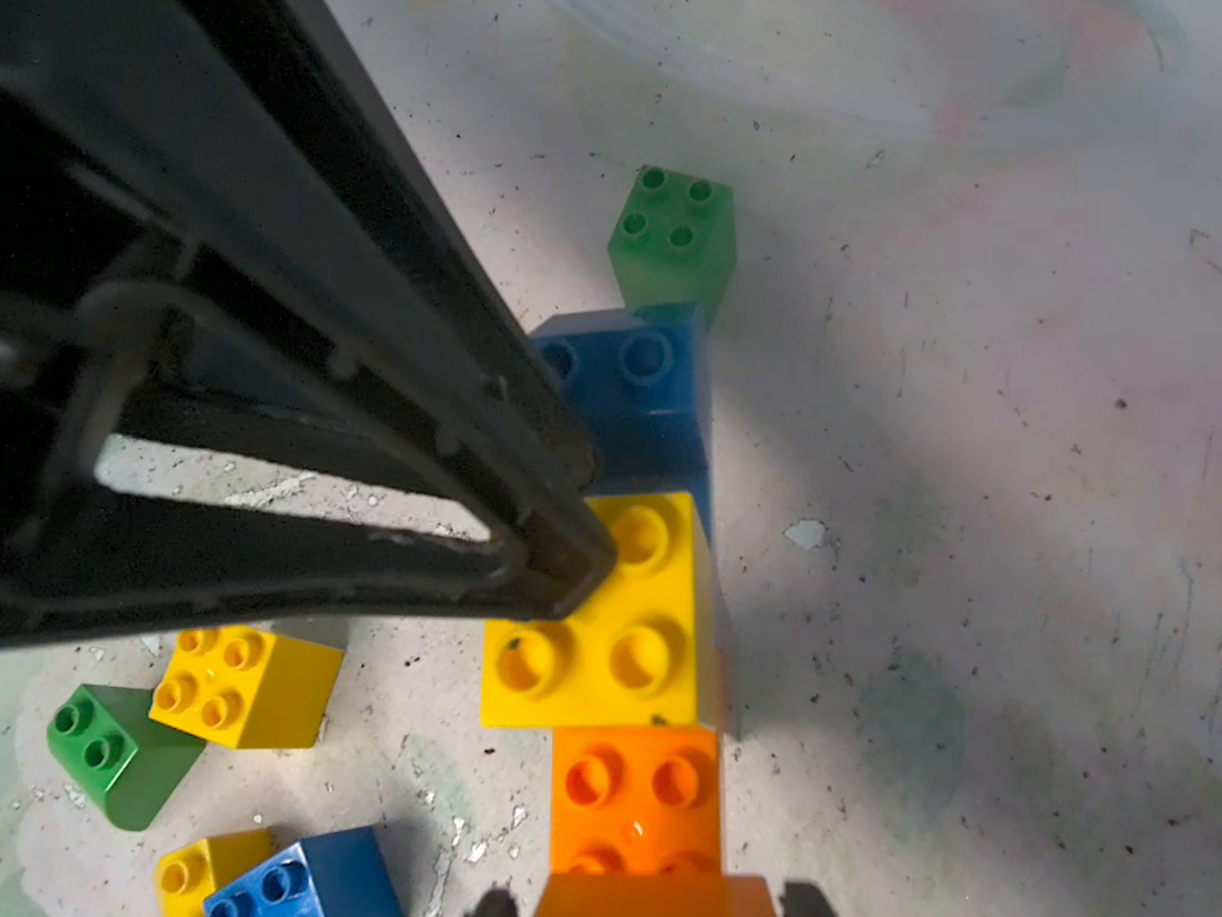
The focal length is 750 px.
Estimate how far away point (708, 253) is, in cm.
24.5
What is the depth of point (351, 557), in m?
0.094
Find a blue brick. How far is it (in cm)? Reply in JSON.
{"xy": [300, 914], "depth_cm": 20.1}
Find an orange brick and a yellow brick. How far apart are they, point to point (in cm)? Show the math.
Orange brick: at (633, 820), depth ≈ 10.6 cm
Yellow brick: at (248, 681), depth ≈ 22.2 cm
Difference across the image ≈ 11.4 cm
Depth difference = 22.2 - 10.6 = 11.6 cm
Distance = sqrt(difference across the image^2 + depth difference^2) = sqrt(11.4^2 + 11.6^2) = 16.3 cm
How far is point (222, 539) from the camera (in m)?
0.089
